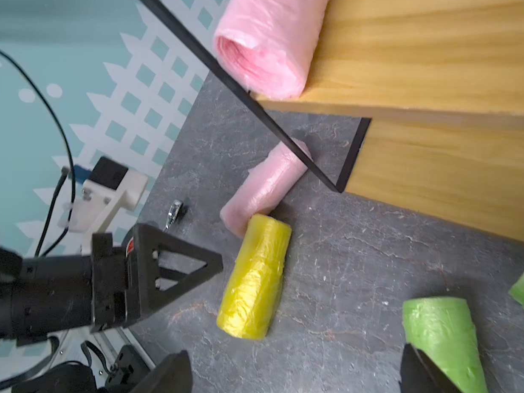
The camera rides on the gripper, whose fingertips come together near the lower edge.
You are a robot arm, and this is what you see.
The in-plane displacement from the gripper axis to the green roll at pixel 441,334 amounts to 11 cm to the right and 9 cm down.
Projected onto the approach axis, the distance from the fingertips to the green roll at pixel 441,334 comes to 9 cm.
